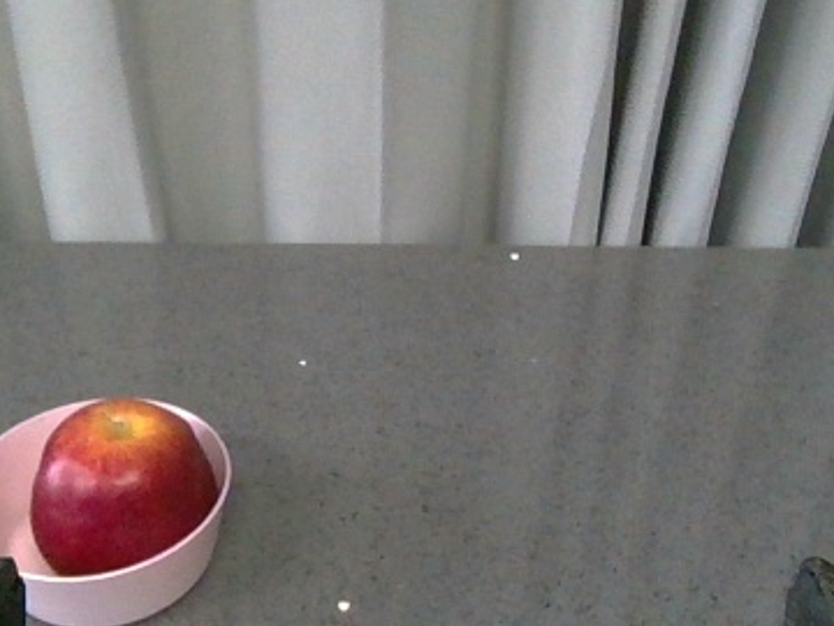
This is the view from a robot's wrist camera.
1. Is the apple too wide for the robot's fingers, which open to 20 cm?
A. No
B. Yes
A. No
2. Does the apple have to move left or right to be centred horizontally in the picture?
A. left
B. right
B. right
